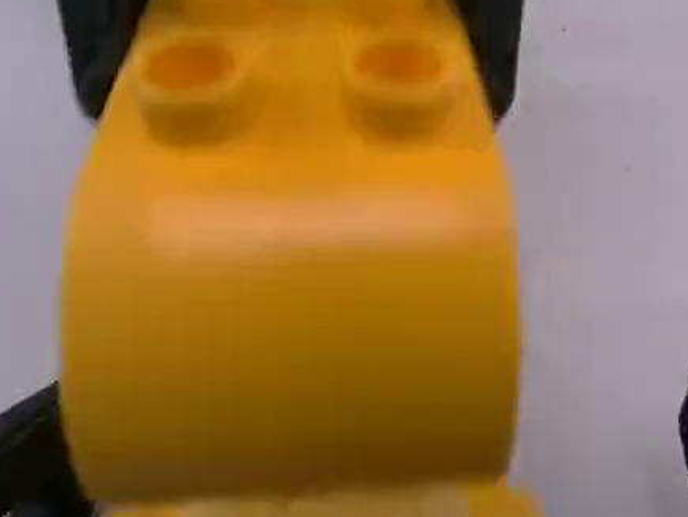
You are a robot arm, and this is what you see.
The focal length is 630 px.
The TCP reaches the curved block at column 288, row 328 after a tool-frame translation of 8 millimeters left, 45 millimeters up and 36 millimeters back.
